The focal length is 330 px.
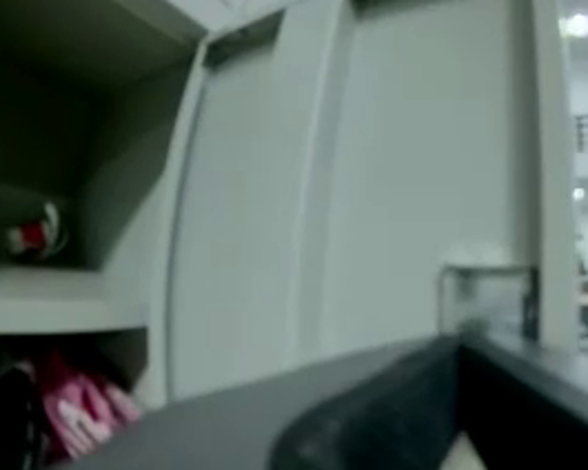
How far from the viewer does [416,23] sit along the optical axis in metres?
0.143

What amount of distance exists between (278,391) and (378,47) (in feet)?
0.527

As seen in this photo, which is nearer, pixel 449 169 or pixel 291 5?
pixel 449 169

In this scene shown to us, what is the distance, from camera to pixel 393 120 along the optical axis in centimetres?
14.9

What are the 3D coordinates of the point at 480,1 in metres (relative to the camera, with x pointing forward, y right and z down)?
(0.118, 0.078, -0.113)

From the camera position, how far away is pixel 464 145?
124 millimetres

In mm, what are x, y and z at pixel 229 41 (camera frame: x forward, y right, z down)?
(239, -57, -137)

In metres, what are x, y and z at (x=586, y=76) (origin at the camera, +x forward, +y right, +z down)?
(4.361, 5.552, -3.158)

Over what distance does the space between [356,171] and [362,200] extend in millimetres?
15

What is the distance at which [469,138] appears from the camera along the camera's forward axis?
12.3 centimetres

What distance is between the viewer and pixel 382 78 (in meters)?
0.155

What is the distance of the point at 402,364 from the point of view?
0.090 metres

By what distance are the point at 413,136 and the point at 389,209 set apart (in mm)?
36

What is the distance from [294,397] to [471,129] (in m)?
0.118

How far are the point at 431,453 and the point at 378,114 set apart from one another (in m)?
0.142

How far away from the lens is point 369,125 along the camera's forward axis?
159mm

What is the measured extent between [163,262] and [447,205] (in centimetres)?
20.0

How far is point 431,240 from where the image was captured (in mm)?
134

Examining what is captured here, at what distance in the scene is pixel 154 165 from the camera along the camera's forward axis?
0.370m
